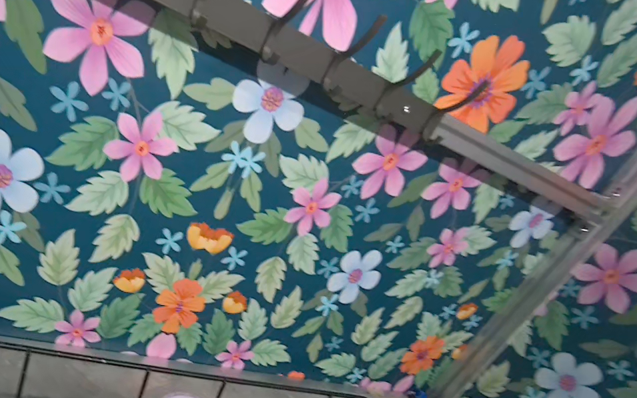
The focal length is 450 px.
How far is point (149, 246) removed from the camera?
0.514m

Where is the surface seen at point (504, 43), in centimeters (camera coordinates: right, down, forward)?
(19.6, -15.6, 62.9)

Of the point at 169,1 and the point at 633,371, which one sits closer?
the point at 169,1

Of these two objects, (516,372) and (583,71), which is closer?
(583,71)

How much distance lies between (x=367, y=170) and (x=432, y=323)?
13.51 inches

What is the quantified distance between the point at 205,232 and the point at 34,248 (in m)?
0.205

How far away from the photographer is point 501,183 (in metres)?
0.748

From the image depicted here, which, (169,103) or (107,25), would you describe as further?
(169,103)

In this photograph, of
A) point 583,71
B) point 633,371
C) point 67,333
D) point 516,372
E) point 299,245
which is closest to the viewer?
point 67,333

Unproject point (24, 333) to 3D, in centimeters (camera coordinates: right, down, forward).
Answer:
(-36.0, 15.0, 46.8)

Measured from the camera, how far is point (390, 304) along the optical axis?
769 millimetres

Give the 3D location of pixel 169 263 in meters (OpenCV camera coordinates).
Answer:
(-0.188, 0.074, 0.538)

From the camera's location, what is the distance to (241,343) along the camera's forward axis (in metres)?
0.652

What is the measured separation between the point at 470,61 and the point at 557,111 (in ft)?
0.569

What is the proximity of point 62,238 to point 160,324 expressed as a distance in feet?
0.591

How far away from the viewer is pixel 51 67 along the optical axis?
1.285 ft

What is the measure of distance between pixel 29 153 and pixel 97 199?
0.084m

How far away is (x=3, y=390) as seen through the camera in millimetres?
377

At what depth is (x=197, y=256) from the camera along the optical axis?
554mm

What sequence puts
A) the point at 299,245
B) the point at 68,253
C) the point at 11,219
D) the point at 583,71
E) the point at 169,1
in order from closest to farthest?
1. the point at 169,1
2. the point at 11,219
3. the point at 68,253
4. the point at 299,245
5. the point at 583,71

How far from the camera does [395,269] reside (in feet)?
2.416

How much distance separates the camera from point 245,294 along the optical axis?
0.618 metres

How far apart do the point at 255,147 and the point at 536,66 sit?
35.7 cm
